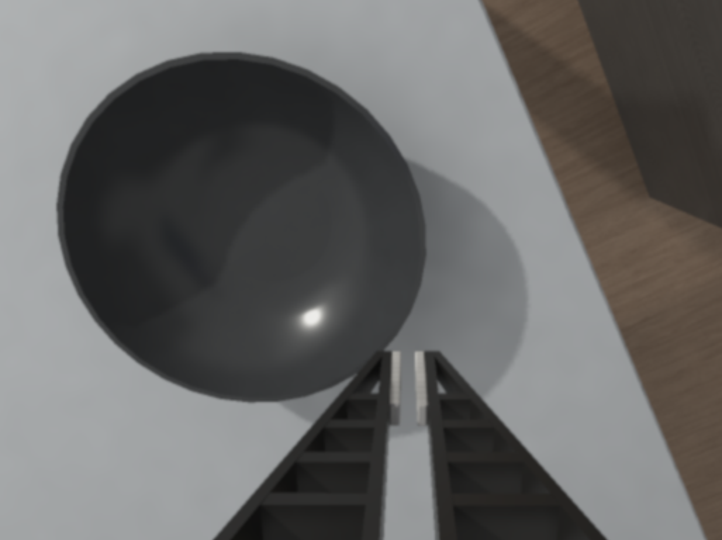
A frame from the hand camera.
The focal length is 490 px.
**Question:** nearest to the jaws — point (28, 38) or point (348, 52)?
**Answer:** point (348, 52)

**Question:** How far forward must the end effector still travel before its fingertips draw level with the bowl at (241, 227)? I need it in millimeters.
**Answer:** 149 millimetres

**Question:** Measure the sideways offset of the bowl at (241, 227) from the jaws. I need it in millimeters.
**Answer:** 95 millimetres left

